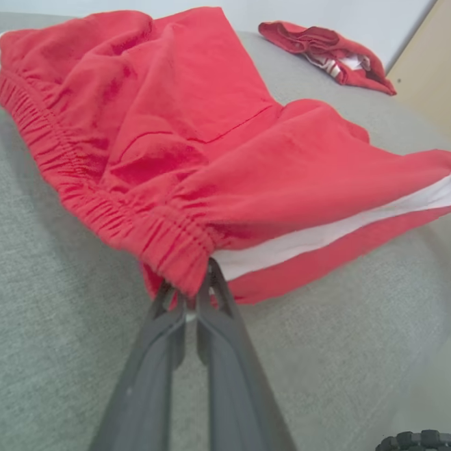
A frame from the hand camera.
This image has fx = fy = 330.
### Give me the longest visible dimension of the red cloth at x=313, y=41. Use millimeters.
around 227 mm

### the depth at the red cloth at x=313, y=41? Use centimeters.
around 46.6 cm

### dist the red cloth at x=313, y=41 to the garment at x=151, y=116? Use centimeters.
around 40.0 cm

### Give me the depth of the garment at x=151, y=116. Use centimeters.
around 20.2 cm

